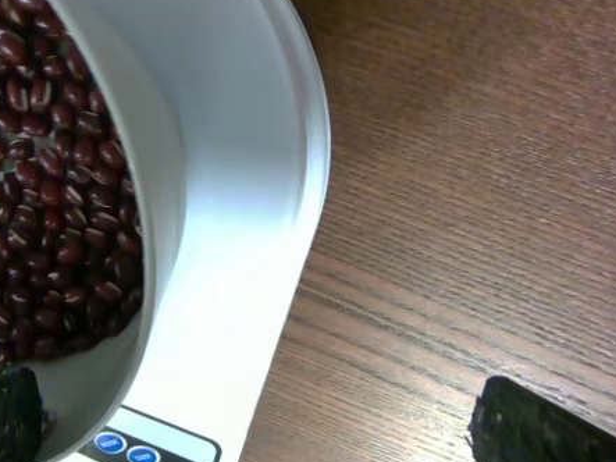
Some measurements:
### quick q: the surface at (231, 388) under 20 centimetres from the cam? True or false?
True.

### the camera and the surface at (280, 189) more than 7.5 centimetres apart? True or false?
True.

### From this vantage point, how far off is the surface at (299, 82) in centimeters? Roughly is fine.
11 centimetres from the camera.

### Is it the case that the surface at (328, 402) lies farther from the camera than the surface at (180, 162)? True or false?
True.

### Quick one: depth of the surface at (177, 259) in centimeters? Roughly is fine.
Maybe 12 centimetres.

